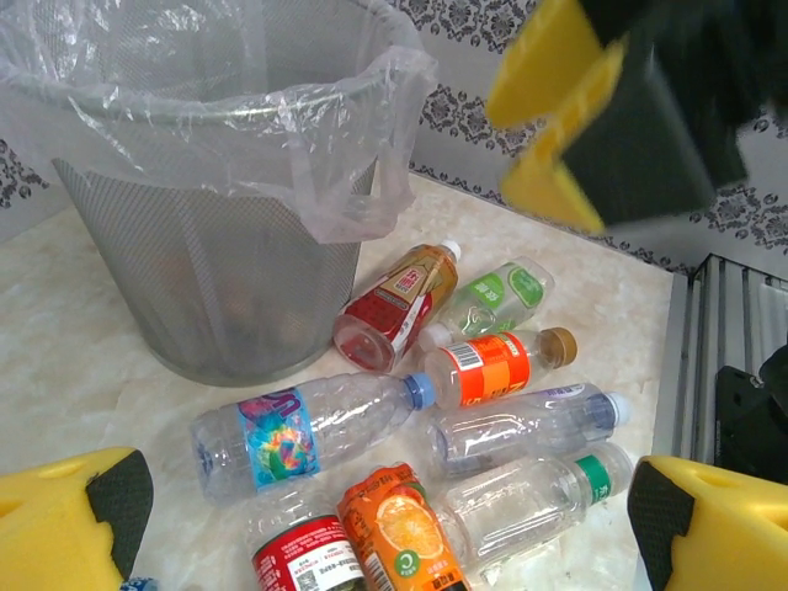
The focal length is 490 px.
> On a slide of this picture viewed from its printed side, which way from the brown cap near 557,341 is the orange-label bottle near 395,532, left or right?
left
> Suppose the arm on whichever side of the frame is closer handles the brown cap near 557,341. Is that the left-side arm?
no
